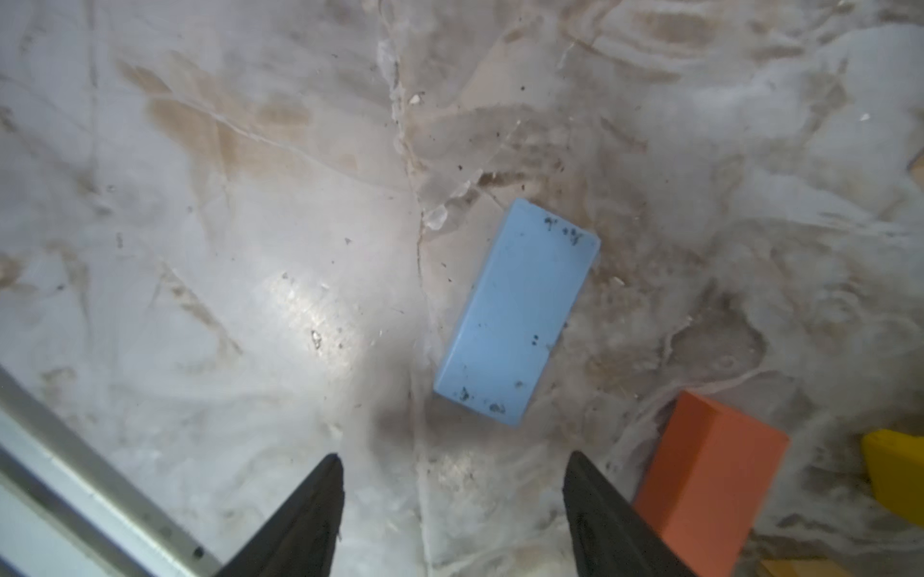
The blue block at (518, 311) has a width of 1.2 inches.
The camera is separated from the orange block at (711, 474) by 4.1 inches.
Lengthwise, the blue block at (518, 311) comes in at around 2.4 inches.
